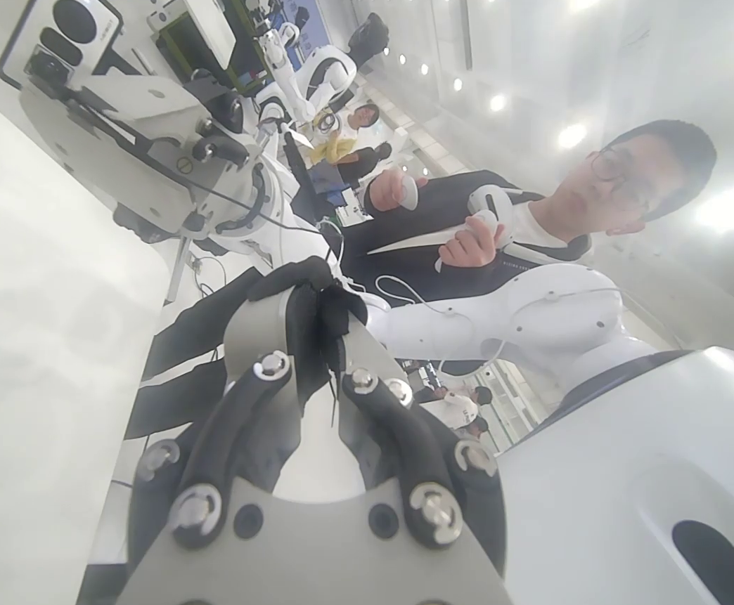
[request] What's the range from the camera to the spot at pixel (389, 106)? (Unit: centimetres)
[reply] 604.9
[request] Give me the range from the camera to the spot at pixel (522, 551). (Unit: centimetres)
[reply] 25.6
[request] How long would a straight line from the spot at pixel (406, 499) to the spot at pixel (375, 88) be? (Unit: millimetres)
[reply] 7342
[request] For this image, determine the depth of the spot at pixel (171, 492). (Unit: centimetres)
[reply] 6.4
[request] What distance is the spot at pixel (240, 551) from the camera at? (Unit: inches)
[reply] 2.1
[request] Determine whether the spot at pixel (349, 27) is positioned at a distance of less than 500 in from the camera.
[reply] yes
